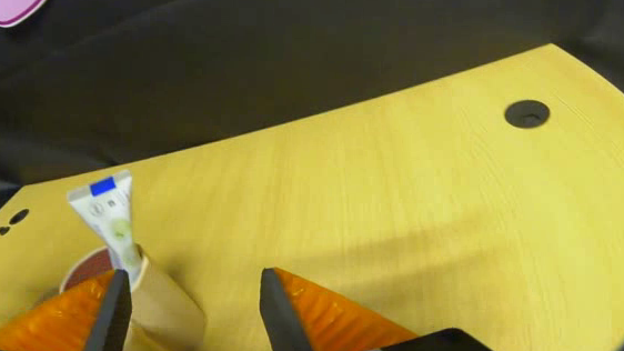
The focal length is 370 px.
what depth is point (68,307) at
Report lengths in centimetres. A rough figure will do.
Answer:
It's 10 cm away.
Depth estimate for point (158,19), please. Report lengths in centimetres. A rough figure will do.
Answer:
The camera is 36 cm from point (158,19).
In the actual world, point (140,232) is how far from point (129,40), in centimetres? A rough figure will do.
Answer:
About 28 cm.
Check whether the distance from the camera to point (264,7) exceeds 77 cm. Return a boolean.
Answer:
False
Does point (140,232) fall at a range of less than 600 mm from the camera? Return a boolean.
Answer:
True
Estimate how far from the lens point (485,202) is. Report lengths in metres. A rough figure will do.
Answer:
Approximately 0.29 m.
